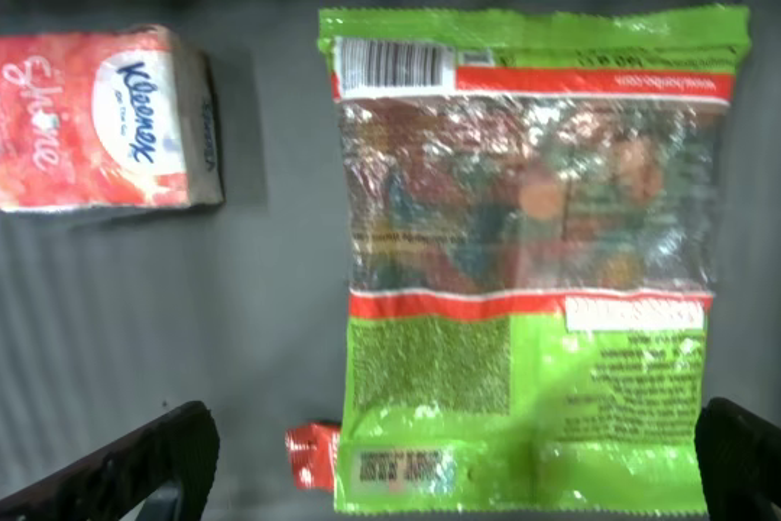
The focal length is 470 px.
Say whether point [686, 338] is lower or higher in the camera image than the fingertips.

Point [686, 338] is higher in the camera image.

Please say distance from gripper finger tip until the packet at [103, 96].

About 0.142 m straight-line.

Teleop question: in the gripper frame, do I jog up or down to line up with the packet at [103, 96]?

The gripper should go up.

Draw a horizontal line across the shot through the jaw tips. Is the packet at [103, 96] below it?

No.

